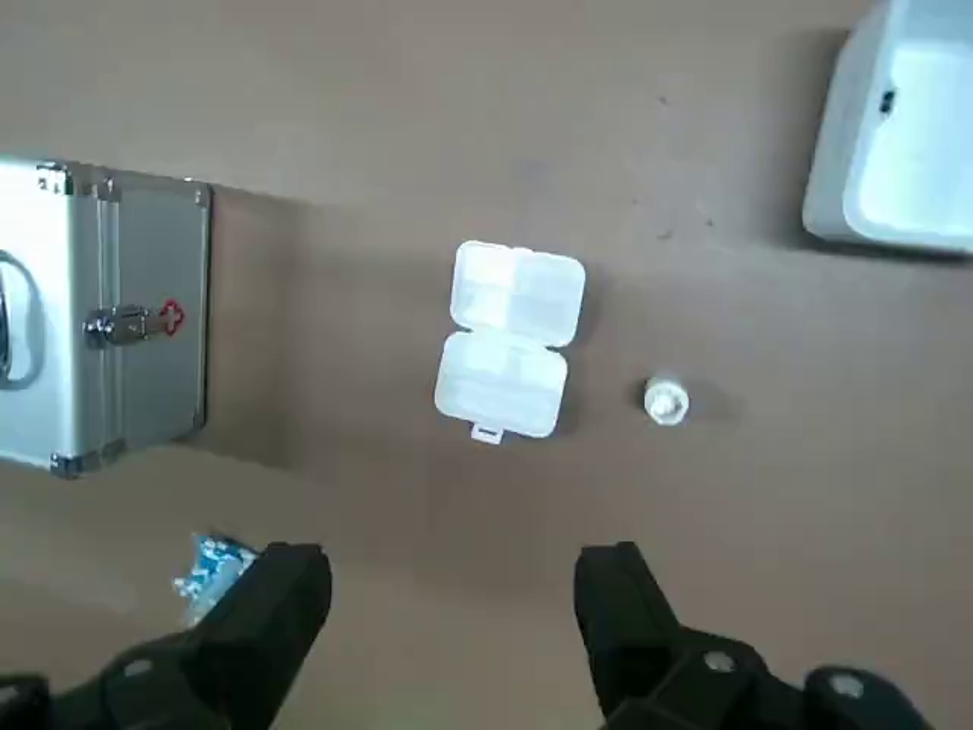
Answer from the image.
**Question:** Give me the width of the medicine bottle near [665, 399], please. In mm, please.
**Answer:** 35 millimetres

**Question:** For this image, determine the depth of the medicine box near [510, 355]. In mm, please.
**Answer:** 508 millimetres

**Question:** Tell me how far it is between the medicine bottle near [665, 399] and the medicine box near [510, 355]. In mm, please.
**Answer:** 135 millimetres

